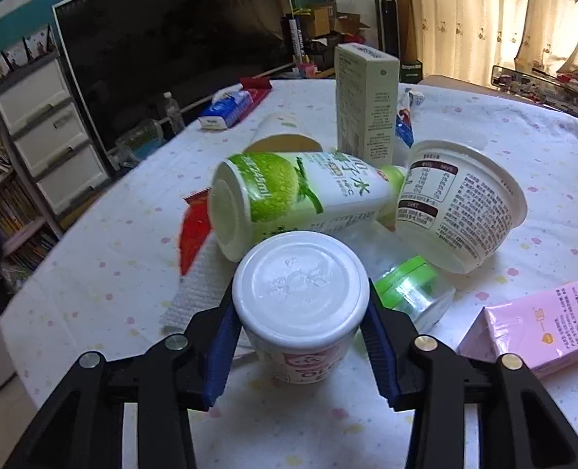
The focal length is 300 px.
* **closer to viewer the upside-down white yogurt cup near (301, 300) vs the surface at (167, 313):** upside-down white yogurt cup near (301, 300)
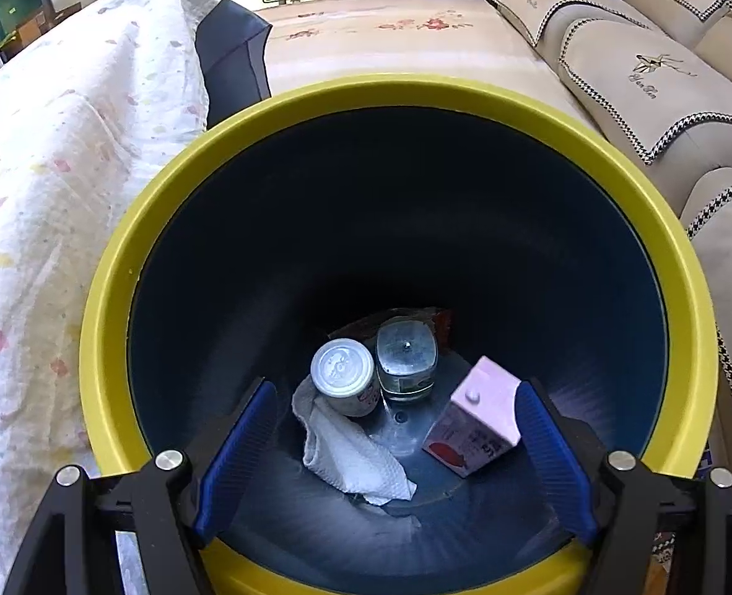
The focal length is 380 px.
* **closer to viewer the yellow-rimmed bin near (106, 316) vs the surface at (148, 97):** yellow-rimmed bin near (106, 316)
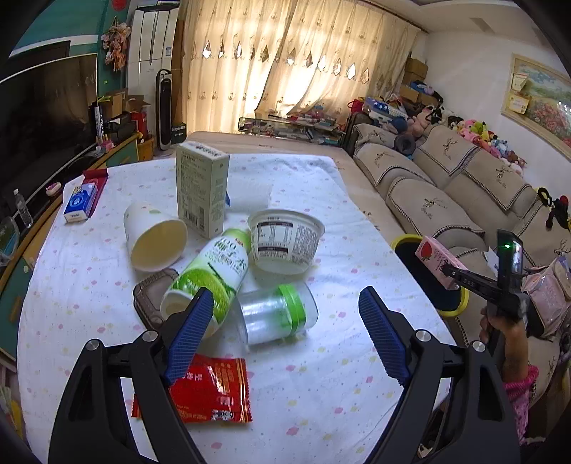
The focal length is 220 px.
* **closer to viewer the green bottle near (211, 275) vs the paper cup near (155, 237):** green bottle
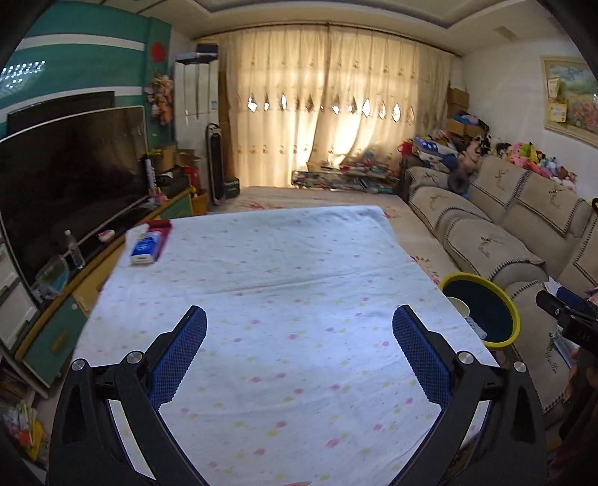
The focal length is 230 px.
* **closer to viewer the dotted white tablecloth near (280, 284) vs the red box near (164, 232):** dotted white tablecloth
